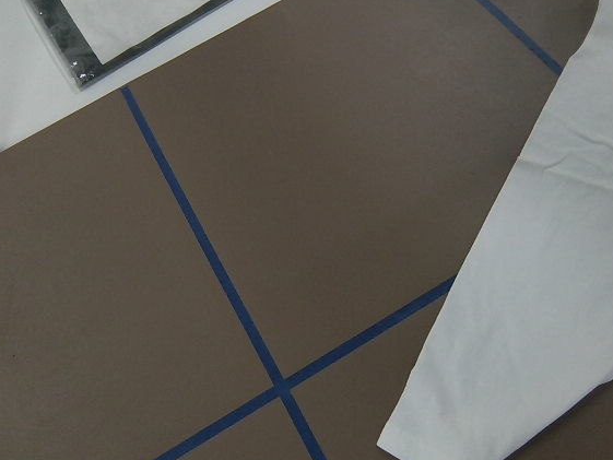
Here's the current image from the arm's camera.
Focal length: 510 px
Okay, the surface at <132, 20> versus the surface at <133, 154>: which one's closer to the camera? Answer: surface at <133, 154>
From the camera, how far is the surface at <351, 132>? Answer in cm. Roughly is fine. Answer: 53
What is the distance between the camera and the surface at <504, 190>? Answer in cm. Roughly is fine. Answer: 48
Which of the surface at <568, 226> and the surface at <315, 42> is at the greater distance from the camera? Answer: surface at <315, 42>
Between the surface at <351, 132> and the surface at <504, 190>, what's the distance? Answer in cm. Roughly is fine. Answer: 16
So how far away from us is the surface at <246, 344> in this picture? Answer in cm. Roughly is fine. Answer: 46
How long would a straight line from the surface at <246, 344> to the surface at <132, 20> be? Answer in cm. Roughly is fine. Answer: 58
